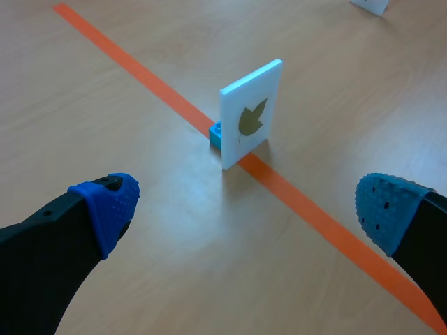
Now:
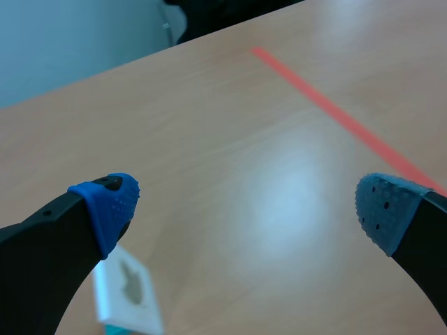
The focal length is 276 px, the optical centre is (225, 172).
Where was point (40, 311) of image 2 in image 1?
on the gripper
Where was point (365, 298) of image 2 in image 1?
[150, 257]
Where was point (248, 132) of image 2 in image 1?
[41, 100]
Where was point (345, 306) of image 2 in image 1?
[128, 270]
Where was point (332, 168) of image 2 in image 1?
[131, 127]
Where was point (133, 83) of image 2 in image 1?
out of view
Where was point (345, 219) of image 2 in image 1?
[138, 179]
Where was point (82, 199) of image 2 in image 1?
on the gripper
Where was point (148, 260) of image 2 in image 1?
out of view
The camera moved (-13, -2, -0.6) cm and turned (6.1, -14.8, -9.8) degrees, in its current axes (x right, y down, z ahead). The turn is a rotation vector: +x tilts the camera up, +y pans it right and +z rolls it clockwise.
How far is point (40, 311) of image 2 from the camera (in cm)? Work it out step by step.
In image 1: it moves with the camera, so can't triangulate
Depth by eye ≈ 6.8 cm
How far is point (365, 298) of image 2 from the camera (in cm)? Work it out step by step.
In image 1: (150, 257)
Lens distortion: small
Corrected for the turn = (150, 257) rotated by (-6.1, 14.8, 9.8) degrees = (206, 278)
Parallax in x = 206 − 365 = -159 px
Pixels from centre = 206 − 225 = -19 px
Depth = (focal length × move right − pixels from centre × move ahead) / parallax = (276 × (-13) − (-19) × (-0.6)) / (-159) = (-3588 − 11.4) / (-159) = -3599.4 / (-159) = 22.6 cm
